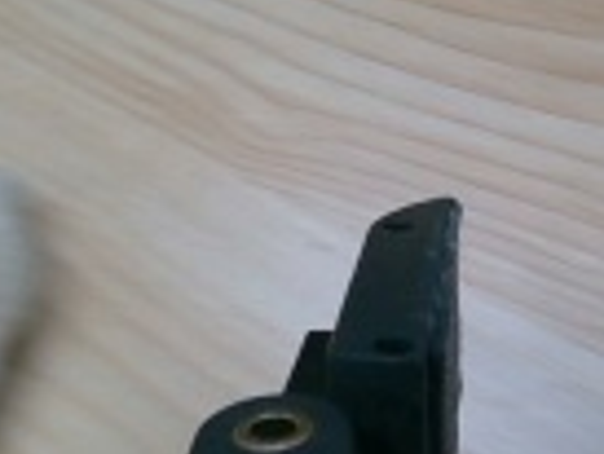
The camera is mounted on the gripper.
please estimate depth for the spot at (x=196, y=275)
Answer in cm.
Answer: 16.6 cm
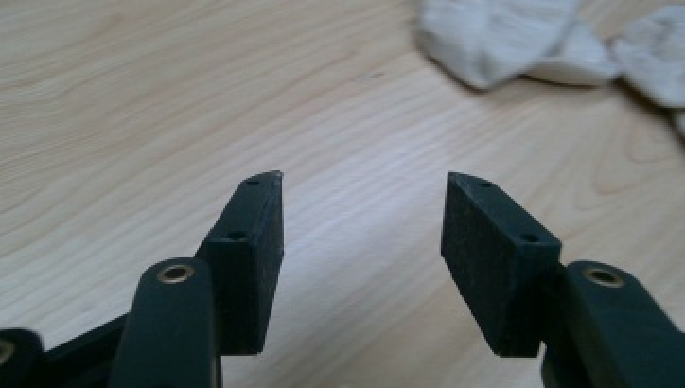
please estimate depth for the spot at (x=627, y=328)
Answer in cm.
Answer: 5.7 cm
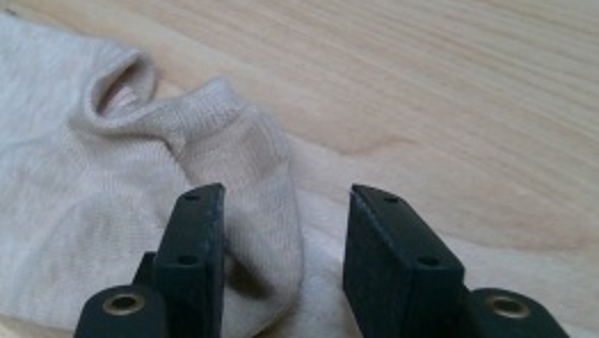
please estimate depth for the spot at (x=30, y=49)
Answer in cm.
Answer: 14.4 cm
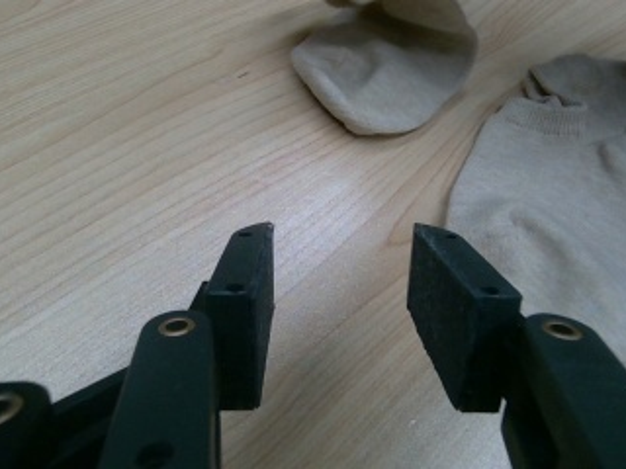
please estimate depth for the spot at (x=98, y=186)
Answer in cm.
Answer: 15.6 cm
